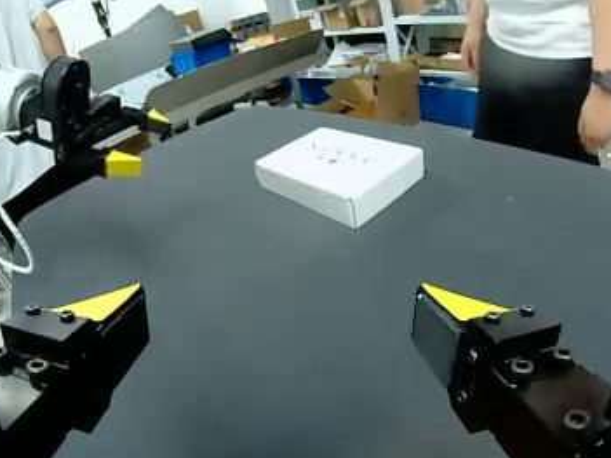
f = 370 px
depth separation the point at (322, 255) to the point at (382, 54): 245.7 cm
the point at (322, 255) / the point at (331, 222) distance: 6.0 cm
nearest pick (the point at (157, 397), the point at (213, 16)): The point at (157, 397)
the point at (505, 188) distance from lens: 39.6 cm
